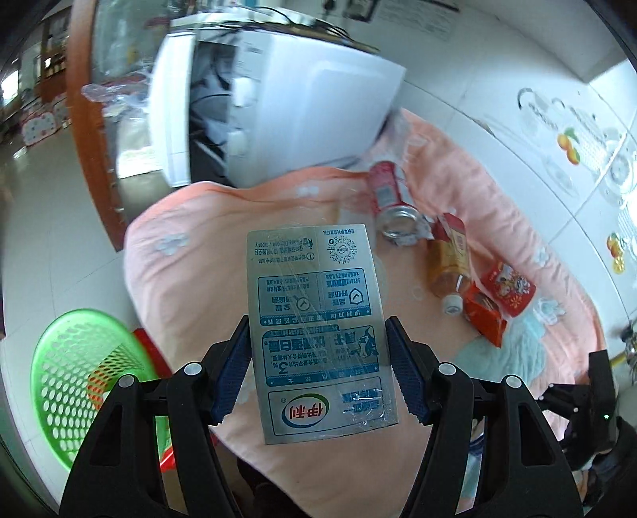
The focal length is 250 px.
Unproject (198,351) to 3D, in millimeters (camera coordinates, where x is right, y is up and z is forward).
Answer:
(-135, -103, 233)

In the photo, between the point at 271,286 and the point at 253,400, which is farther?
the point at 253,400

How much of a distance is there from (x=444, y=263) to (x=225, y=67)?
18.34 inches

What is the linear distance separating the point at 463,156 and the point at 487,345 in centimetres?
38.5

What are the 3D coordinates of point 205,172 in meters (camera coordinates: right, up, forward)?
(-0.210, 0.154, 0.394)

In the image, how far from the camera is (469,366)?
12.49 inches

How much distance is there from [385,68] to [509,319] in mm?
556

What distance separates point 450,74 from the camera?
366 millimetres

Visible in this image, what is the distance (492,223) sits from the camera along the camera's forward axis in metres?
0.425

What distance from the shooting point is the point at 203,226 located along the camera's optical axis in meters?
0.327

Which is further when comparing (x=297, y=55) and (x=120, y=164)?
(x=120, y=164)

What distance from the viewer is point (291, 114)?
0.967 feet

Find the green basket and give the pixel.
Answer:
[75,383]

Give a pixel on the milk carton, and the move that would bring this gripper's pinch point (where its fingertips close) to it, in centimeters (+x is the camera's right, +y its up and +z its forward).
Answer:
[316, 335], offset (-0.2, -0.2, -1.9)

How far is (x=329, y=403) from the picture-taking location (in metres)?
0.099

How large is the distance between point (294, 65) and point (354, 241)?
0.813ft

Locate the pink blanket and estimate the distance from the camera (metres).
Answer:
(191, 271), 0.282 metres

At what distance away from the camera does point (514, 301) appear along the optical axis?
14.61 inches

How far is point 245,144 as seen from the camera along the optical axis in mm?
309

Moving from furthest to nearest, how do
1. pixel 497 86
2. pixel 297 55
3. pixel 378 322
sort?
pixel 497 86 → pixel 297 55 → pixel 378 322
